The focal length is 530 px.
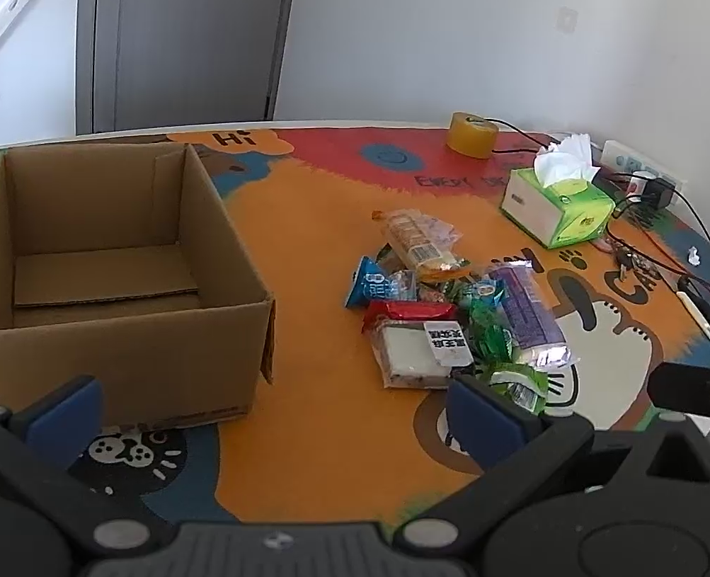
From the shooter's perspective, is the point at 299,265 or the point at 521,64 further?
the point at 521,64

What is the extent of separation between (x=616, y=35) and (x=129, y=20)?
163.8cm

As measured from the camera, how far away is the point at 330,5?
1.71m

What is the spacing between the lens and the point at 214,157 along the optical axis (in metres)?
0.61

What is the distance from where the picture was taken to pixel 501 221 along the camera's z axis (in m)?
0.63

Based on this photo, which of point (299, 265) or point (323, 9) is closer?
point (299, 265)

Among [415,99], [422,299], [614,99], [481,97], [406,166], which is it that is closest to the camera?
[422,299]

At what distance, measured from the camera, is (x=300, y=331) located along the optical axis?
15.69 inches

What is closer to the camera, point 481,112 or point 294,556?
point 294,556

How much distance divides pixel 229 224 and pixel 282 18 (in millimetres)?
1994

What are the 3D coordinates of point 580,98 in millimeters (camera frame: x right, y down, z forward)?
(501, -395, 1018)

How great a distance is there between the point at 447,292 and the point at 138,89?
71.98 inches

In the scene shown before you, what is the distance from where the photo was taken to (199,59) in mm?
1902

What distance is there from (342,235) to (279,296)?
12.5cm

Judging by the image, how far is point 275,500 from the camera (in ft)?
0.92

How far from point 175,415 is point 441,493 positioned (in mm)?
168

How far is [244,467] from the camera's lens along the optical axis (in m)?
0.29

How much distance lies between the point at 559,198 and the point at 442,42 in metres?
0.93

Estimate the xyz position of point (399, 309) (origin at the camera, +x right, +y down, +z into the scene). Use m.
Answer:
(0.034, 0.016, 0.402)

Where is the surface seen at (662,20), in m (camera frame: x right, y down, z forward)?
(0.621, -0.494, 0.801)

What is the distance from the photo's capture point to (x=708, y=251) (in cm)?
76.4

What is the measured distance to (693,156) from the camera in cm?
83.2

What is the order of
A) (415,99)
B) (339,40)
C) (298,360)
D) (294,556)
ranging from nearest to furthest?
(294,556) < (298,360) < (415,99) < (339,40)
